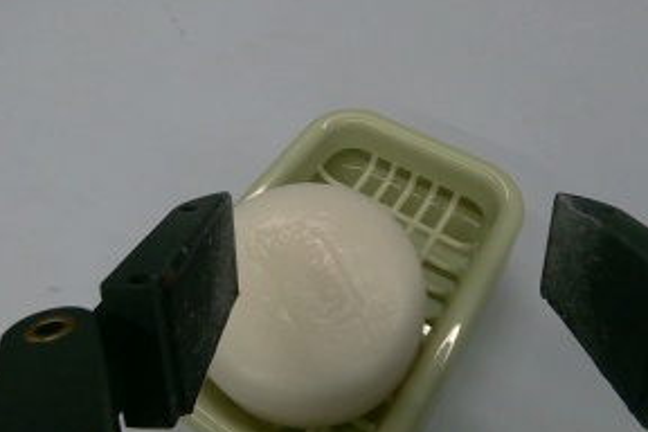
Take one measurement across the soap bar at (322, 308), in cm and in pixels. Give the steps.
True span ~ 6.5 cm
Edge pixels: (303, 426), (343, 187)
Span in pixels = sqrt((343 - 303)**2 + (426 - 187)**2) = 242 px
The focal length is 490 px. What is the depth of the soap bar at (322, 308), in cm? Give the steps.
Distance from the camera = focal length * true span / span in pixels = 490 * 6.5 / 242 = 13.2 cm
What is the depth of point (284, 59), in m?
0.25
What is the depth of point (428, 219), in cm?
18.0
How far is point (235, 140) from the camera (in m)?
0.23
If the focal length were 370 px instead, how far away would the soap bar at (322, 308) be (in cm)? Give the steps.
Distance from the camera = focal length * true span / span in pixels = 370 * 6.5 / 242 = 9.9 cm
